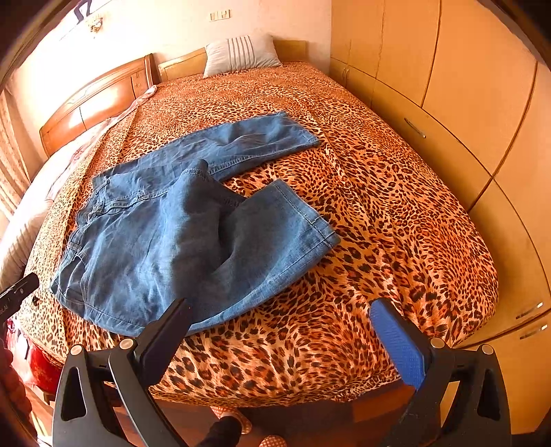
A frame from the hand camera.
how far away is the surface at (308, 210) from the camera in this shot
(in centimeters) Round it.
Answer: Close to 26 cm.
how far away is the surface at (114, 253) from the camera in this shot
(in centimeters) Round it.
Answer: Close to 26 cm.
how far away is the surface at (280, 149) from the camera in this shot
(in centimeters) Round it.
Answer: Close to 39 cm.
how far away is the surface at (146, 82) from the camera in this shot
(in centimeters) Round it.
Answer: Close to 104 cm.
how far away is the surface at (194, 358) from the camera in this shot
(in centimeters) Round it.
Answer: Close to 20 cm.
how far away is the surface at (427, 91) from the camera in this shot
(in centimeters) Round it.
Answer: Close to 49 cm.
